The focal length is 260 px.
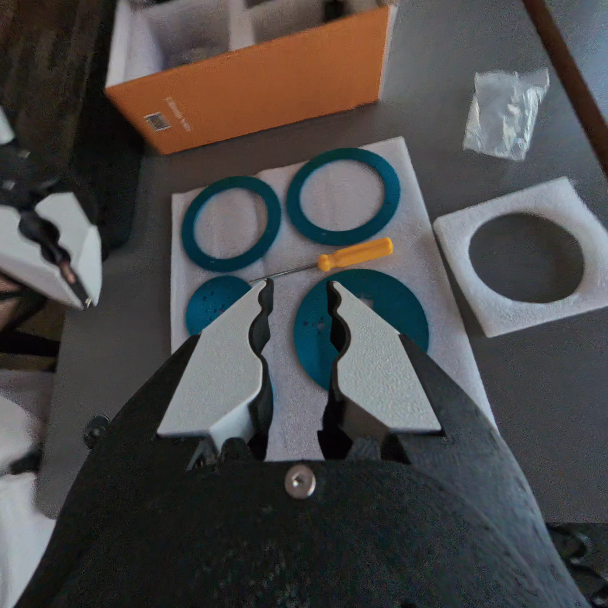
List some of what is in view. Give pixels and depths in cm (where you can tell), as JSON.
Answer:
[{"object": "clear plastic bag", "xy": [506, 111]}, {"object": "small blue disc", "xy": [210, 302], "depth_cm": 26.9}, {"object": "white foam sheet", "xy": [282, 355], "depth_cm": 24.3}, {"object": "large blue disc", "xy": [388, 306], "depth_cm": 23.6}, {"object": "open orange cardboard box", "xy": [256, 95], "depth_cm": 28.0}, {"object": "yellow screwdriver", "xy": [358, 253], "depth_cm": 23.8}]

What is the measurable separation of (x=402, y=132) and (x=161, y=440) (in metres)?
0.35

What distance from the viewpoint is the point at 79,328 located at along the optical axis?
0.30 metres

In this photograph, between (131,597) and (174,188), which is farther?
(174,188)

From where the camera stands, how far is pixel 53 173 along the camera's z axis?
20.8 cm

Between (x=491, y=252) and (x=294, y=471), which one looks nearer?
(x=294, y=471)

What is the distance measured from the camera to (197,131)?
1.028 feet

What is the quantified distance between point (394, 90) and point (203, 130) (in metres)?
0.23

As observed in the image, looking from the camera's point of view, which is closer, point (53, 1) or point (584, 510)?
point (584, 510)

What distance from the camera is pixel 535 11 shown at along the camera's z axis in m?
0.30

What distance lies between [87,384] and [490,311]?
40.3 centimetres

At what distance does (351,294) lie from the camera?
117 millimetres

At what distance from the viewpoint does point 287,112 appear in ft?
0.99

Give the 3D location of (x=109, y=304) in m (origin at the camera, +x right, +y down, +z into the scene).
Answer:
(-0.226, 0.001, 0.297)

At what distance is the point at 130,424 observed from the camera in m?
0.06

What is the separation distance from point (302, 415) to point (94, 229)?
0.23 m

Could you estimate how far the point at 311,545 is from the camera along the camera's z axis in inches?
1.67

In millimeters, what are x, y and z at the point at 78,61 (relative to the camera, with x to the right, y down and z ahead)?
(-1533, -1644, 1730)
